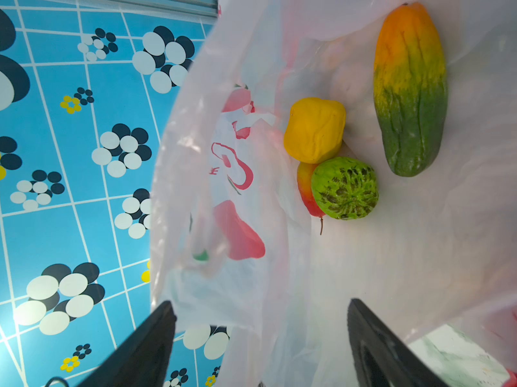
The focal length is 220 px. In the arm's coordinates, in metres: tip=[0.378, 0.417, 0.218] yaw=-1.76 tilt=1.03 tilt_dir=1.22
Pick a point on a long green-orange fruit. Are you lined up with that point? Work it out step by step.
Long green-orange fruit: at (410, 90)
Where the gripper would land if lowered vertically: (452, 211)
Offset right in the image ≈ -0.036 m
Offset up in the image ≈ 0.094 m
Image right, in the arm's axes = (cos(yaw), sin(yaw)) = (cos(-1.76), sin(-1.76)) = (-0.188, -0.982)
Image up, in the arm's axes = (-sin(yaw), cos(yaw)) = (0.982, -0.188)
Move = offset right × image right + offset up × image up = -0.036 × (-0.188, -0.982) + 0.094 × (0.982, -0.188) = (0.099, 0.018) m
New position = tip + move = (0.378, 0.417) + (0.099, 0.018) = (0.477, 0.435) m
Distance to move = √(0.099² + 0.018²) = 0.101 m
Lined up (within 0.02 m)? 0.101 ≥ 0.02, so no
